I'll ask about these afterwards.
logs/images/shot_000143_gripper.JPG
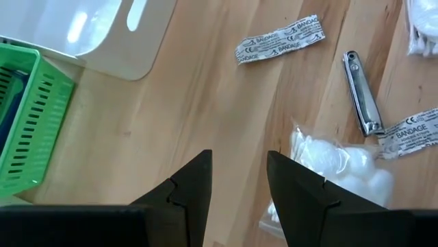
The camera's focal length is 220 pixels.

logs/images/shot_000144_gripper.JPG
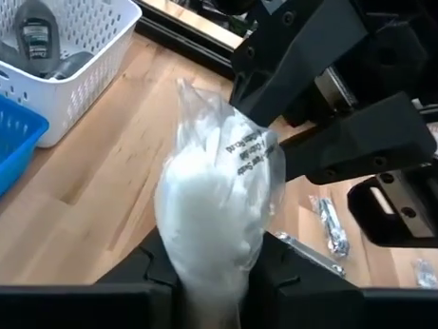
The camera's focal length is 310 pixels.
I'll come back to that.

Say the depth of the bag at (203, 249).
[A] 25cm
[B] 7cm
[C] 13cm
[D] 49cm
[B]

